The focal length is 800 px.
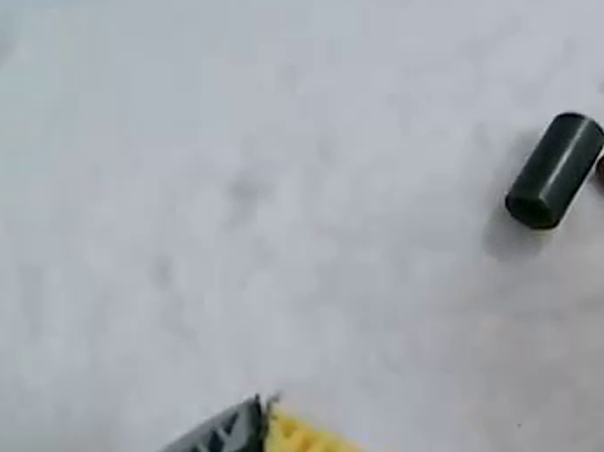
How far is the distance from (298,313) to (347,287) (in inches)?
0.66

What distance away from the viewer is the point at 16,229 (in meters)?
0.254

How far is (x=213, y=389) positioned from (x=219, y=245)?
0.046 m

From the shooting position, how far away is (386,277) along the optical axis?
0.776ft

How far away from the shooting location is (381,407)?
0.217 metres

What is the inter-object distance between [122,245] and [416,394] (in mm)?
101

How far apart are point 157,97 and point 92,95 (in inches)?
0.88

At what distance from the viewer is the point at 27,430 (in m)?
0.222

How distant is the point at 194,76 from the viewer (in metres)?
0.275

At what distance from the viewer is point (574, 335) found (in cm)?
22.3

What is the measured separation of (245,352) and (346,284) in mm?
36

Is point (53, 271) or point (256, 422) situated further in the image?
point (53, 271)

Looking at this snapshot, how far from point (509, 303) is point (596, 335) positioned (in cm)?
2.5

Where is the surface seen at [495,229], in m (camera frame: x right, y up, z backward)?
(0.058, -0.001, -0.241)

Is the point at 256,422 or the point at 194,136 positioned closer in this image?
the point at 256,422

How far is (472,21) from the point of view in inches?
10.70

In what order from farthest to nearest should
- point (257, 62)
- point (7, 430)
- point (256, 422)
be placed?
point (257, 62) > point (7, 430) > point (256, 422)

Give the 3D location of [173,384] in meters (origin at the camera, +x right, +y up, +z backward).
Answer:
(-0.037, -0.045, -0.226)

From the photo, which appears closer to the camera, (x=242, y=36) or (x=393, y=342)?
(x=393, y=342)

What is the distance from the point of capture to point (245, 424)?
0.114 m

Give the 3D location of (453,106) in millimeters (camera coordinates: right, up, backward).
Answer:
(49, 38, -261)

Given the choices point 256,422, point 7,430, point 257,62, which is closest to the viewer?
point 256,422

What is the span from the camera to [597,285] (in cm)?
22.9
